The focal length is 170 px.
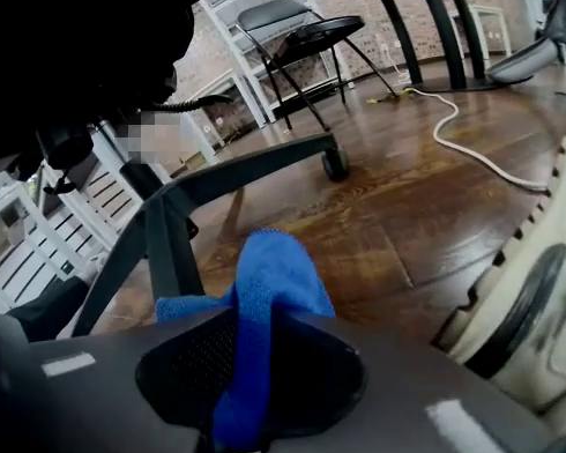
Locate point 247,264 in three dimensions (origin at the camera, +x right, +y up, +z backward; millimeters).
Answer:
(-21, -23, -105)

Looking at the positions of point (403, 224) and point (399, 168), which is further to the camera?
point (399, 168)

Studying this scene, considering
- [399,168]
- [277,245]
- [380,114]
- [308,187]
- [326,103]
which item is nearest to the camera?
[277,245]

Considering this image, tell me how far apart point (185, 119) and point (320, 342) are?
1423 mm

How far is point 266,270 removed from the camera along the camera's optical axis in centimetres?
10.3

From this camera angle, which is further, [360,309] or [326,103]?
[326,103]

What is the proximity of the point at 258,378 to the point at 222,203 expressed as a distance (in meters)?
0.517

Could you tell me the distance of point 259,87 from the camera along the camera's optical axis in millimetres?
1550

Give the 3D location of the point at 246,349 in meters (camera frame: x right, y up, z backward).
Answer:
(-0.019, -0.074, -0.091)

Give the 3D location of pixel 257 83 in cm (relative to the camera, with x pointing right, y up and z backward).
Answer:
(-22.7, 152.0, -152.3)

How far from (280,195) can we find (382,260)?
0.273 metres

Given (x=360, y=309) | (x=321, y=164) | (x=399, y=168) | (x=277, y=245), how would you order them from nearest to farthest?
1. (x=277, y=245)
2. (x=360, y=309)
3. (x=399, y=168)
4. (x=321, y=164)

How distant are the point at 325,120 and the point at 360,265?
859mm

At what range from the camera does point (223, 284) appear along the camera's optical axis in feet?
0.864

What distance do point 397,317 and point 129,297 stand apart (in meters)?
0.573

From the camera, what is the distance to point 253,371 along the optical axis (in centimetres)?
8.7

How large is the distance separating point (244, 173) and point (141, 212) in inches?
6.98

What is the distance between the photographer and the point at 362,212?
0.260 metres

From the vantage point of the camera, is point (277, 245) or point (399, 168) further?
point (399, 168)

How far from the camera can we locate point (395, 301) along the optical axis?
15.3 cm

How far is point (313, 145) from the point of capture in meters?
0.292

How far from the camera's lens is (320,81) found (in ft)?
5.833

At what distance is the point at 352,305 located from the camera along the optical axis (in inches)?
6.65
